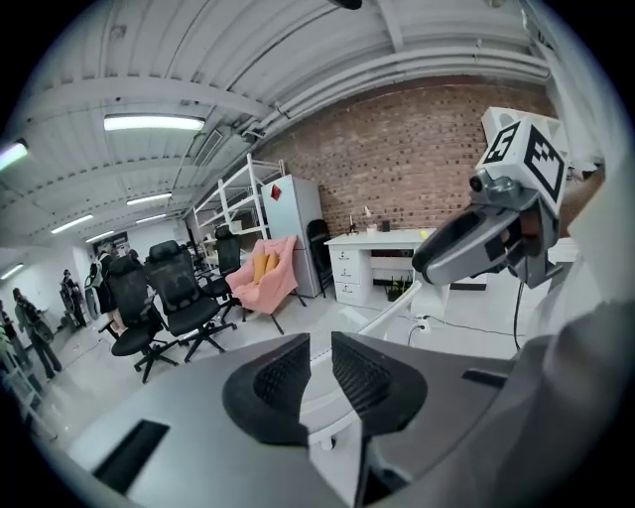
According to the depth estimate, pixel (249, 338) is 1.34 metres from the camera.
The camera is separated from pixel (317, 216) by 1.95 metres.
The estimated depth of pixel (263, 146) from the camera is 2.30 metres.
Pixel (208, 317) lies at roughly 1.10 metres from the camera.
